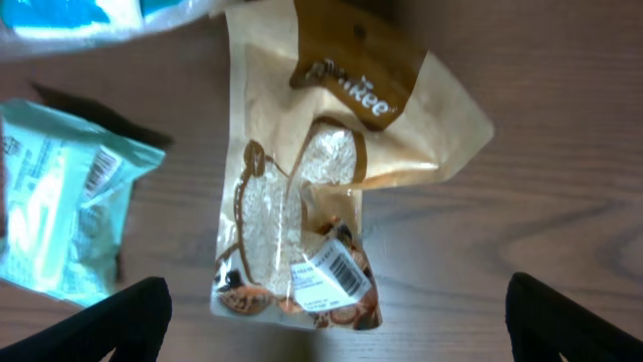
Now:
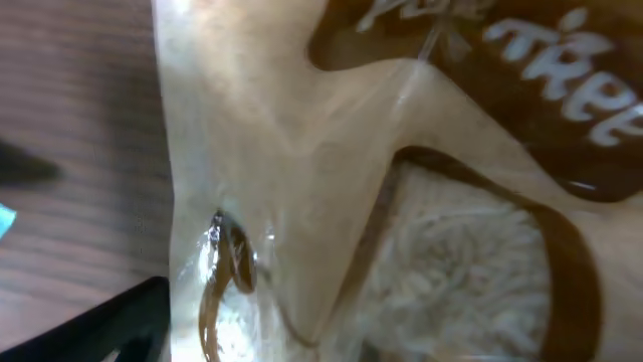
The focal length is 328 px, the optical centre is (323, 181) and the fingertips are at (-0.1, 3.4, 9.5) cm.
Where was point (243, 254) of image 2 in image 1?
[260, 158]
